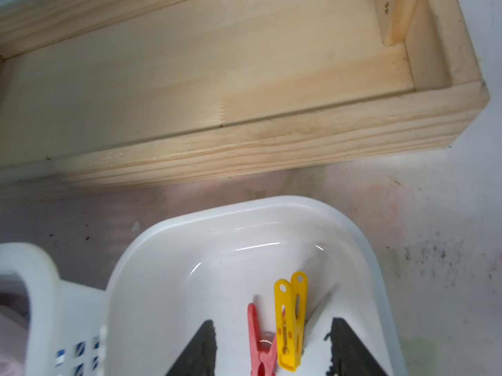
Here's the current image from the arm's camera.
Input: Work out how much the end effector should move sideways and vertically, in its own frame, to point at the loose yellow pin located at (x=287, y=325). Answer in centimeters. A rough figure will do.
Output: The gripper should go 1 centimeter right and 4 centimeters down.
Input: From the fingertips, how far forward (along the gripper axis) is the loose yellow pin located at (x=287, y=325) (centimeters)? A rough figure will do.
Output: Around 3 centimeters forward.
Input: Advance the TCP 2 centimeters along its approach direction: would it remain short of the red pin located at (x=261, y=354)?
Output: yes
